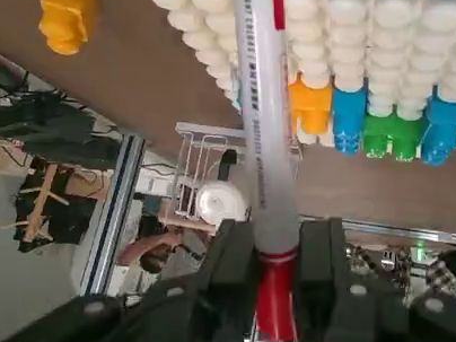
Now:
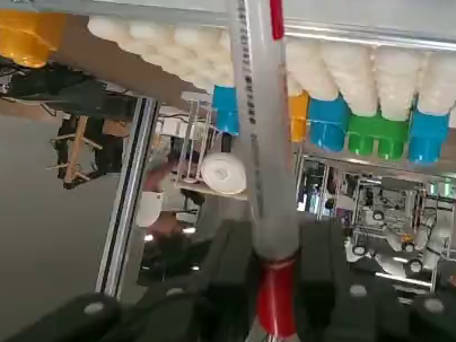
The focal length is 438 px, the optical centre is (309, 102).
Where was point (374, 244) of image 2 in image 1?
hidden
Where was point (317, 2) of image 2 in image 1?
out of view
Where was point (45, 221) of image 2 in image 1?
out of view
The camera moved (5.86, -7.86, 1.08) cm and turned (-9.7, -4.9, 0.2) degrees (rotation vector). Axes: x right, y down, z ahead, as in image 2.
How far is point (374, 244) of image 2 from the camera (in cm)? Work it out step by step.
Same point in image 1: hidden, so can't triangulate
Depth by eye: about 404.7 cm
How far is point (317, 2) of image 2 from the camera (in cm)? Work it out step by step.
Same point in image 1: out of view, so can't triangulate
Depth by eye: about 20.7 cm
